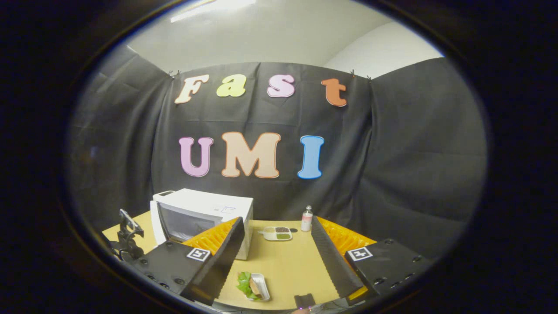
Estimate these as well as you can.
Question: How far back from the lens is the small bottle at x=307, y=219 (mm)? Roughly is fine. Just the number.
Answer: 752

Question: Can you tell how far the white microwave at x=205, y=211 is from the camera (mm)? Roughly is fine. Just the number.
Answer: 450

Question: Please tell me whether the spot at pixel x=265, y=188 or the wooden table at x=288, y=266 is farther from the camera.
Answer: spot at pixel x=265, y=188

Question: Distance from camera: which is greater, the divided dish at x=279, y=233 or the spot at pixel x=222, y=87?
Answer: spot at pixel x=222, y=87

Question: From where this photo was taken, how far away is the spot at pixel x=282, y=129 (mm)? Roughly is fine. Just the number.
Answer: 903

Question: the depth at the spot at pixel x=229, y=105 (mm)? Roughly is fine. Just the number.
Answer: 884

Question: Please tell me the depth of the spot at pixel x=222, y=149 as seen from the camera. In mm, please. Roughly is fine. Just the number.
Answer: 876

